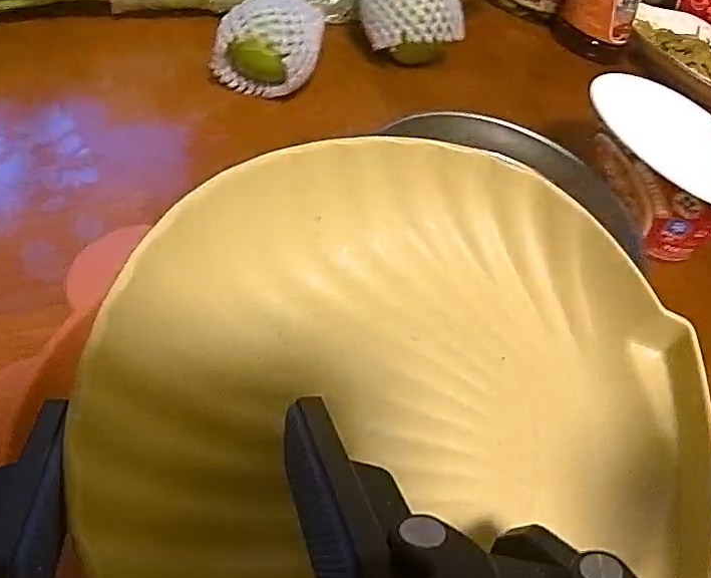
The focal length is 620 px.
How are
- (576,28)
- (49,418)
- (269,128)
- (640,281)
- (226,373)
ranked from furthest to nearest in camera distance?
1. (576,28)
2. (269,128)
3. (640,281)
4. (226,373)
5. (49,418)

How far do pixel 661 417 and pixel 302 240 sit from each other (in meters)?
0.10

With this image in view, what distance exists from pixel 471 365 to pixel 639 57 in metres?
0.46

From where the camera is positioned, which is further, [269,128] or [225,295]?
[269,128]

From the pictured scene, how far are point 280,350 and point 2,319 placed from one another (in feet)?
0.39

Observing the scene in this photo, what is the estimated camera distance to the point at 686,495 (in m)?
0.13

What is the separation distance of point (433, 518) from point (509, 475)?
2.39 inches

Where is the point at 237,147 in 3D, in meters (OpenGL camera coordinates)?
(-0.054, 0.067, -0.280)

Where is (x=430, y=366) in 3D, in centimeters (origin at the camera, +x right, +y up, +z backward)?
(1.9, -1.9, -14.9)

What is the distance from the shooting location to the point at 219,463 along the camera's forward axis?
11.6 centimetres

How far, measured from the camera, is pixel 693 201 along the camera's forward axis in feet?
0.83

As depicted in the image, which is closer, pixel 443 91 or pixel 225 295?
pixel 225 295

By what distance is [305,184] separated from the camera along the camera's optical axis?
14.6cm

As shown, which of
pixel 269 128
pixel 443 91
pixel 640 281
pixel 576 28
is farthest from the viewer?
pixel 576 28

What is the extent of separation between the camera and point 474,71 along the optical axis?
385mm

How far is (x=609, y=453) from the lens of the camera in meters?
0.14

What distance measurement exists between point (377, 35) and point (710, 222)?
21.4cm

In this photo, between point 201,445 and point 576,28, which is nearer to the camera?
point 201,445

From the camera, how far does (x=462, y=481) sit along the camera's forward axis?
0.447 ft

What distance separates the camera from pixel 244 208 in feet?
0.45

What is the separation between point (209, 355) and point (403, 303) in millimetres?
52

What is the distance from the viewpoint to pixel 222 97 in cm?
30.7

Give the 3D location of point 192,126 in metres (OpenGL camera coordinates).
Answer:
(-0.078, 0.079, -0.285)
